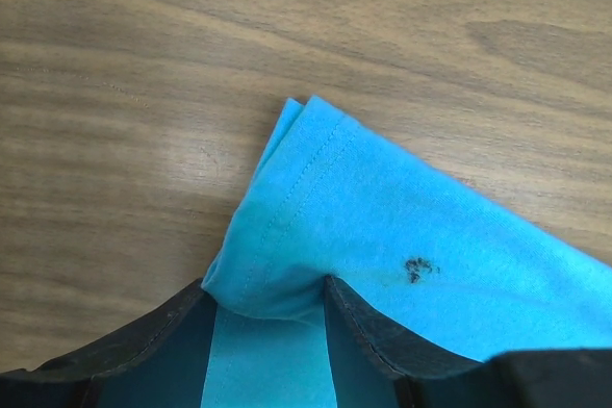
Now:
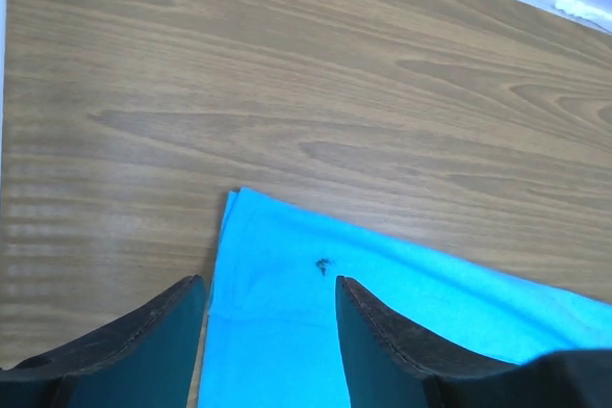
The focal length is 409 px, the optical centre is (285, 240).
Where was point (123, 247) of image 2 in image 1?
[154, 200]
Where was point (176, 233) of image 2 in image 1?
[238, 182]
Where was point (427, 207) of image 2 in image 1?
out of view
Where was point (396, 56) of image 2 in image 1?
out of view
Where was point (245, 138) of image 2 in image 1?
[365, 14]
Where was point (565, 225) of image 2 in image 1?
out of view
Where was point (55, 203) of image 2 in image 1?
[51, 125]
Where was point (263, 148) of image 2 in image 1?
[398, 33]
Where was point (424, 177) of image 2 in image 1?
out of view
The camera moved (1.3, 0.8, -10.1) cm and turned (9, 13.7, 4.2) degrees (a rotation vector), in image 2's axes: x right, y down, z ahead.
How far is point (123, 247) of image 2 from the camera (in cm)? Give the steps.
In image 1: (154, 200)
Lens distortion: small
With the camera's turn undone = (154, 200) rotated by (-9, -13.7, -4.2) degrees = (34, 278)
Parallax in x = 34 − 123 = -89 px
Pixels from centre = 34 − 285 = -251 px
Depth = (focal length × move right − pixels from centre × move ahead) ÷ parallax = (409 × 1.3 − (-251) × (-10.1)) ÷ (-89) = (531.7 − 2535.1) ÷ (-89) = -2003.4 ÷ (-89) = 22.5 cm
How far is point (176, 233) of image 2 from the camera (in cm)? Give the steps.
In image 1: (238, 182)
Lens distortion: small
With the camera's turn undone = (238, 182) rotated by (-9, -13.7, -4.2) degrees = (133, 253)
Parallax in x = 133 − 176 = -43 px
Pixels from centre = 133 − 285 = -152 px
Depth = (focal length × move right − pixels from centre × move ahead) ÷ parallax = (409 × 1.3 − (-152) × (-10.1)) ÷ (-43) = (531.7 − 1535.2) ÷ (-43) = -1003.5 ÷ (-43) = 23.3 cm
